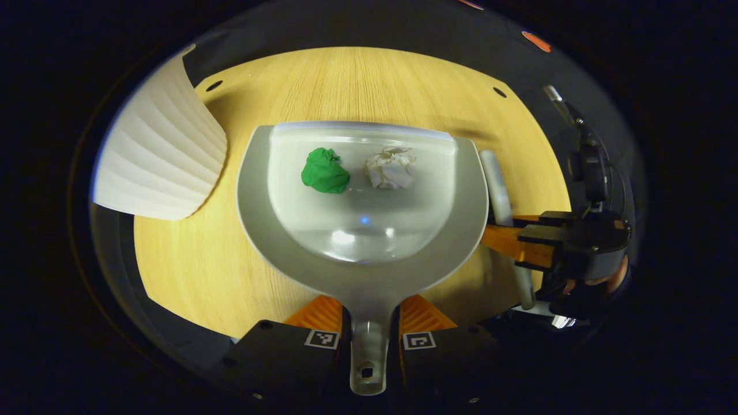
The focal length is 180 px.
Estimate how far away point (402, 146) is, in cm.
17.3
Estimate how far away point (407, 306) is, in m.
0.10
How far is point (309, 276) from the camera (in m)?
0.12
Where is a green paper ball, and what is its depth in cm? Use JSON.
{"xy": [324, 171], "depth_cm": 15.7}
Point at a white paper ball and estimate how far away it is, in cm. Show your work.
Position in the image: (391, 168)
Edge pixels: (365, 167), (412, 167)
Size in pixels = 412 − 365 = 47 px
Actual size ≈ 4.5 cm
Depth = focal length × actual size ÷ size in pixels = 180 × 4.5 ÷ 47 = 17.2 cm
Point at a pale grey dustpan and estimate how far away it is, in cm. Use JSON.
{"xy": [363, 271], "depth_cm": 14.6}
